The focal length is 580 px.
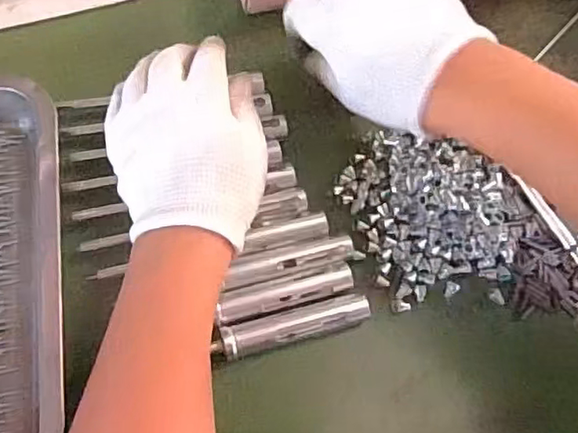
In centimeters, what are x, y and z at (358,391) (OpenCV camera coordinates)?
(3.7, 10.0, 34.3)

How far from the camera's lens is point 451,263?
14.83 inches

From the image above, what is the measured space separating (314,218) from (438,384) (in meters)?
0.119

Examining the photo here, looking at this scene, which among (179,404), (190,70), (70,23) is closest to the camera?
(179,404)

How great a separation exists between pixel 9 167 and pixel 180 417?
206 mm

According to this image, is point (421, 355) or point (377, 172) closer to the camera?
point (421, 355)

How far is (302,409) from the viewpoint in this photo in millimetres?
333

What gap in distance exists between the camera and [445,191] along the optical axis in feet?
1.279

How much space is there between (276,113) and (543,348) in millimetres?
216

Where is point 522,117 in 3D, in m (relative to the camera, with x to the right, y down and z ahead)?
(0.109, -0.048, 0.299)

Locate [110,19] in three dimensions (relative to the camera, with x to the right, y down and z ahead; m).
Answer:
(-0.135, -0.149, 0.422)

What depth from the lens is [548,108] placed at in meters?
0.296

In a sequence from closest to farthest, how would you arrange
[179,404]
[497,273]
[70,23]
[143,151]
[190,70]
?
[179,404]
[143,151]
[190,70]
[497,273]
[70,23]

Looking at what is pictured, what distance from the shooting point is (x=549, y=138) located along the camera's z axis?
29.7 centimetres

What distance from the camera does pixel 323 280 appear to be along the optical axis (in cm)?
35.5

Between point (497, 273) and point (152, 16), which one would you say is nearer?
point (497, 273)

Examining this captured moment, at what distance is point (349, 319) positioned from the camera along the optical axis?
34.8cm

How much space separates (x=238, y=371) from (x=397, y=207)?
14.6 cm

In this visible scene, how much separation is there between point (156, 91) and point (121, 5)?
149mm

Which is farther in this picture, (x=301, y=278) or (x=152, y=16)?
(x=152, y=16)

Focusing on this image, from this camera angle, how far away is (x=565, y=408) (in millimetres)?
361

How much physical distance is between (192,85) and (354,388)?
0.648 feet

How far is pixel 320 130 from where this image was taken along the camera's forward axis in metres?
0.399
